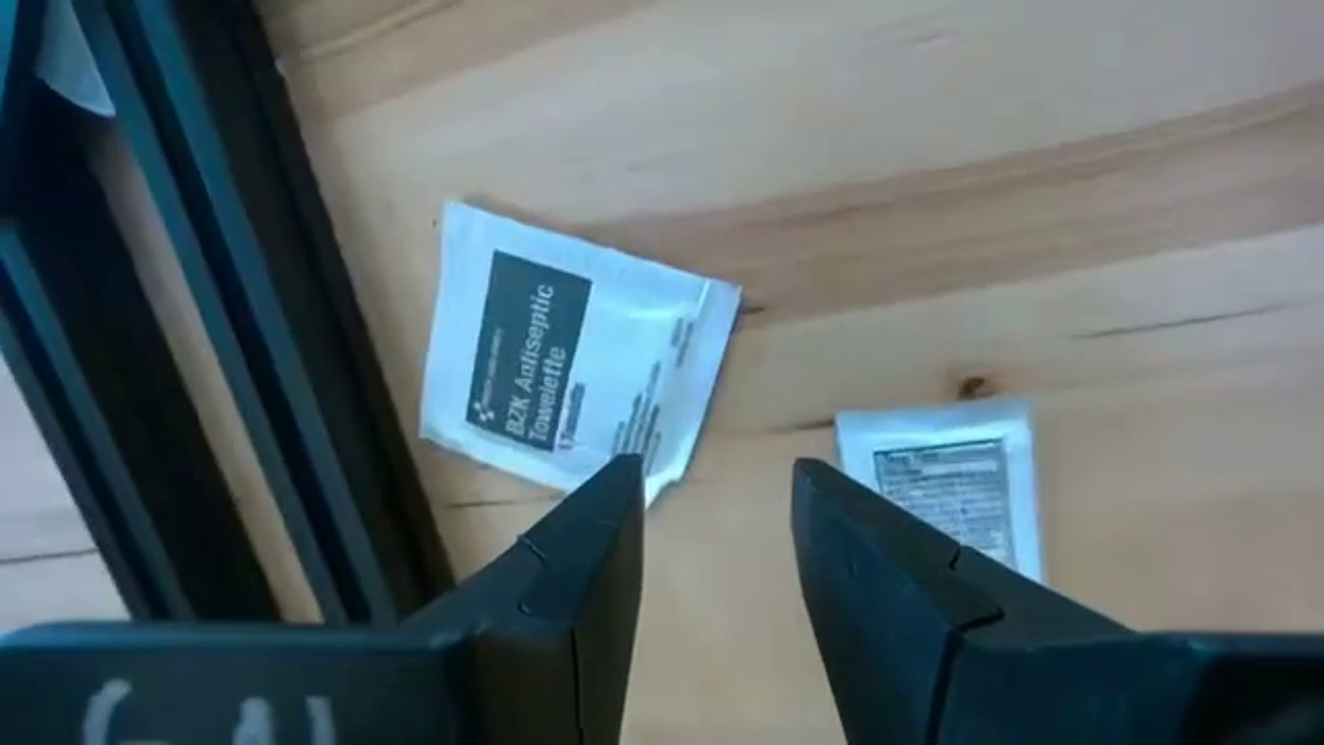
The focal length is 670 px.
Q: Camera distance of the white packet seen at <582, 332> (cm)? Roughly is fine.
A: 13
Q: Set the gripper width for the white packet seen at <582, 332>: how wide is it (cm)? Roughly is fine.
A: 6
